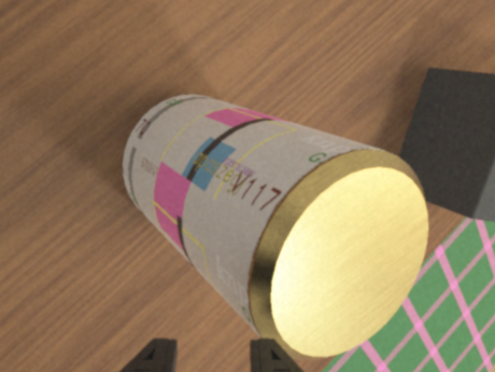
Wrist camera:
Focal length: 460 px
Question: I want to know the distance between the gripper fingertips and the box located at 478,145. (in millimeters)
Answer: I'd put it at 215 mm.

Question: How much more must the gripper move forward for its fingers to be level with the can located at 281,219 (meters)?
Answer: Estimated 0.011 m.

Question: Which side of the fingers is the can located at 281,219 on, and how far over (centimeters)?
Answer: Roughly 1.7 cm right for the can located at 281,219.

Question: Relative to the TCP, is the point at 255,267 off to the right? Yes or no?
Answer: Yes.

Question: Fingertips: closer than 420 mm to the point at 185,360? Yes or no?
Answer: Yes.

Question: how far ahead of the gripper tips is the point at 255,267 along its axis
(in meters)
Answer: 0.007 m more.

